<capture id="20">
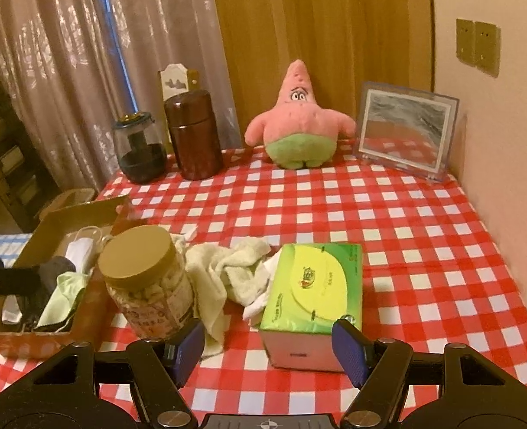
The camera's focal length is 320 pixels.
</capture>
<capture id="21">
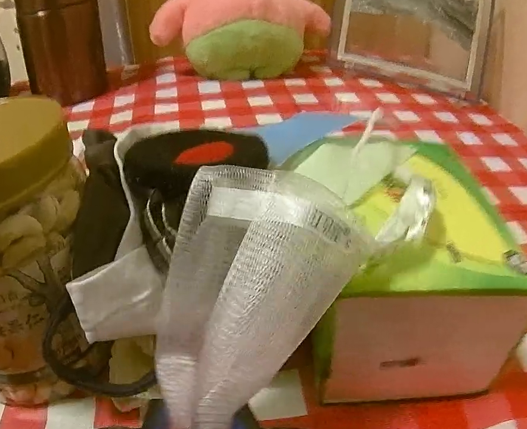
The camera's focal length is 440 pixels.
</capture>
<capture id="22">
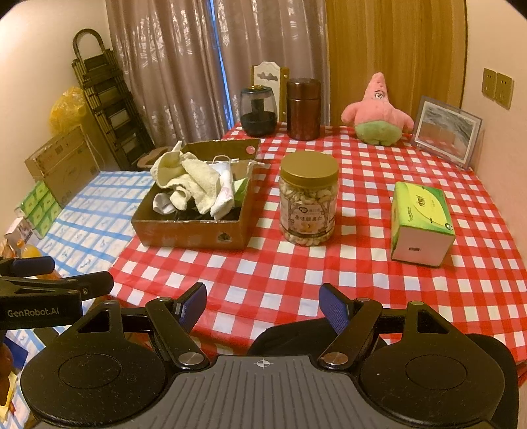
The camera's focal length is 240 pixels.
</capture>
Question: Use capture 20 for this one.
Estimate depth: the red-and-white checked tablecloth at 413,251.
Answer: 45.5 cm

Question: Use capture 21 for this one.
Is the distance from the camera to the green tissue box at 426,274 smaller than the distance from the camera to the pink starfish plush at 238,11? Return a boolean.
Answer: true

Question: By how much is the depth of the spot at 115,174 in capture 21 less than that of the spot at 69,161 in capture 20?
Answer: 176.8 cm

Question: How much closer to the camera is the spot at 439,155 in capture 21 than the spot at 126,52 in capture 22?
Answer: 129.2 cm

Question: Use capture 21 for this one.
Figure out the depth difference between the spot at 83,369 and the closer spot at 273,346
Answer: 8.0 cm

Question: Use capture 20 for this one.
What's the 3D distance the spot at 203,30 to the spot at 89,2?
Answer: 69.8 cm

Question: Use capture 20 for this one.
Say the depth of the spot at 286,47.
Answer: 69.5 cm

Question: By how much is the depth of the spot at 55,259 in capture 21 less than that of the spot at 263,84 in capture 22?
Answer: 111.6 cm

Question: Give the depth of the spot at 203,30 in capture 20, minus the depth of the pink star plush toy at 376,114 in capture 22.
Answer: 82.4 cm

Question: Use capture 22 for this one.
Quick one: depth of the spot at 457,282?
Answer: 31.2 cm

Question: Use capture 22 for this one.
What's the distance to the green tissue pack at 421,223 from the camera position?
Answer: 31.0 cm

